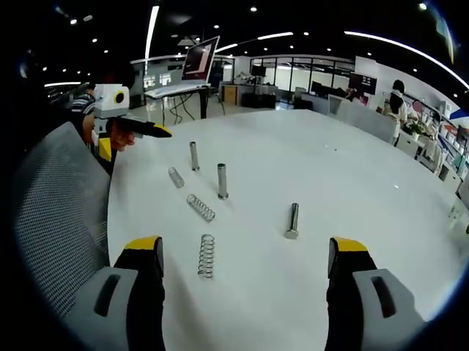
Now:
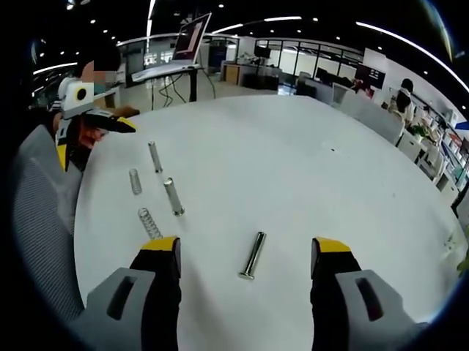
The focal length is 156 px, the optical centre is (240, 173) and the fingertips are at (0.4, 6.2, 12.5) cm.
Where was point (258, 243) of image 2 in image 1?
[293, 211]
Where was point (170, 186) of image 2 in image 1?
[223, 169]
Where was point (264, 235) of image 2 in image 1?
[297, 205]
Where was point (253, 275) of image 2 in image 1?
[297, 230]
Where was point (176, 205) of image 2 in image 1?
[224, 189]
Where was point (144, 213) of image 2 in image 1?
[193, 199]
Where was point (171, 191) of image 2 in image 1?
[222, 176]
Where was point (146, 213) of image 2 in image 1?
[195, 199]
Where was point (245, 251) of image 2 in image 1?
[285, 217]
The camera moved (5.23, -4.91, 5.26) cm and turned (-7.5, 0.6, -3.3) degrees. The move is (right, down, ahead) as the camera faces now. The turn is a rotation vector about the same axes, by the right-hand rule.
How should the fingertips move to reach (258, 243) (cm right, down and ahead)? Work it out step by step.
In image 1: (293, 211)
Lens distortion: small
Without the rotation = (293, 211) rotated by (7.5, -0.6, 3.3) degrees = (288, 193)
Shift in y = 193 - 243 = -50 px
Pixels from centre = 193 - 173 = 20 px
Depth = (focal length × move down - pixels from centre × move ahead) / shift = (156 × (-4.91) - 20 × 5.26) / (-50) = (-765.96 - 105.2) / (-50) = -871.16 / (-50) = 17.4 cm
Right of the camera ≈ 2.2 cm
Down from the camera ≈ 8.5 cm
Offset = (right, down, depth) - fingertips = (2.2, 8.5, 17.4) - (0.4, 6.2, 12.5) = (1.8, 2.3, 4.9) cm
Between the fingers? no
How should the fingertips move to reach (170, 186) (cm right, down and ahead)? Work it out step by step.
In image 1: (223, 169)
Lens distortion: too large to triangulate
Depth by eye ≈ 15.7 cm
Right of the camera ≈ -7.6 cm
Down from the camera ≈ 1.4 cm
Offset = (right, down, depth) - fingertips = (-7.6, 1.4, 15.7) - (0.4, 6.2, 12.5) = (-8.0, -4.8, 3.2) cm
Between the fingers? no
